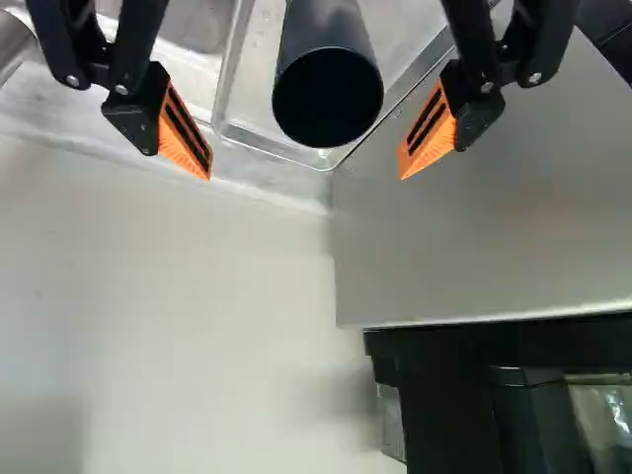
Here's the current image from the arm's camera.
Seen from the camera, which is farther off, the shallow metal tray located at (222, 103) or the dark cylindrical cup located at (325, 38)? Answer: shallow metal tray
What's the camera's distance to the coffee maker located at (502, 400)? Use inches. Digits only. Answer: 7.5
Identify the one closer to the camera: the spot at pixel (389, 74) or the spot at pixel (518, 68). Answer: spot at pixel (518, 68)
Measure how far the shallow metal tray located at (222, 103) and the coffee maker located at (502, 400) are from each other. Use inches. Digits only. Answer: 18.4
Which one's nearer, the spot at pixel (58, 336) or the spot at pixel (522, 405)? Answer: spot at pixel (522, 405)
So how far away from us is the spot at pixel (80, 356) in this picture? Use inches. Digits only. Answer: 10.6
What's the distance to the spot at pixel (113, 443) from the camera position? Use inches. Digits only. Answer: 10.0
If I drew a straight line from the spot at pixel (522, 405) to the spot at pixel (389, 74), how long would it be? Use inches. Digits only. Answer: 15.5
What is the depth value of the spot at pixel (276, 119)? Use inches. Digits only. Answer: 7.7
